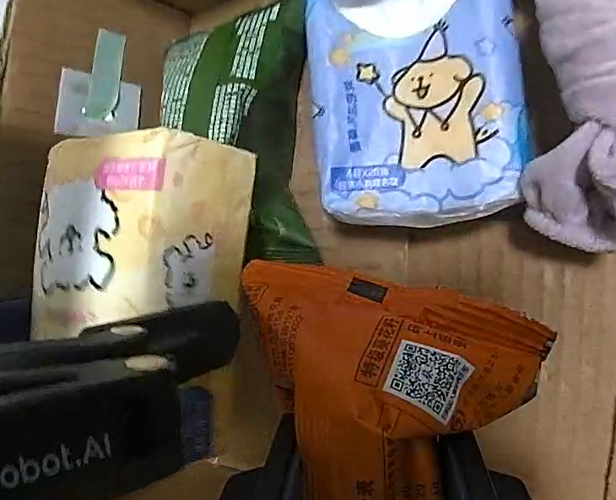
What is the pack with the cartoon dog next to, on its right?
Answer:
A pale purple-pink fabric item
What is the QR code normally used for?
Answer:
It is scanned with a phone or reader to open a link or get information.
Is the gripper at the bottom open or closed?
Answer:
Closed on a packet
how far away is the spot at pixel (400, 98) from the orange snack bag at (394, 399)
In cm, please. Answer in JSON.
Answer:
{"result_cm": 8.9}
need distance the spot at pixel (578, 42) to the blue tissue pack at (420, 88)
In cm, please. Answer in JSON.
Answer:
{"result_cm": 4.7}
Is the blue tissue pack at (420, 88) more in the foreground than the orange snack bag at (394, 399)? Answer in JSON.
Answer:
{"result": false}
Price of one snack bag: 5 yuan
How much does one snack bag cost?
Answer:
One snack bag costs 5 yuan.
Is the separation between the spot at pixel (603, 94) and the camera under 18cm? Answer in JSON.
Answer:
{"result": true}
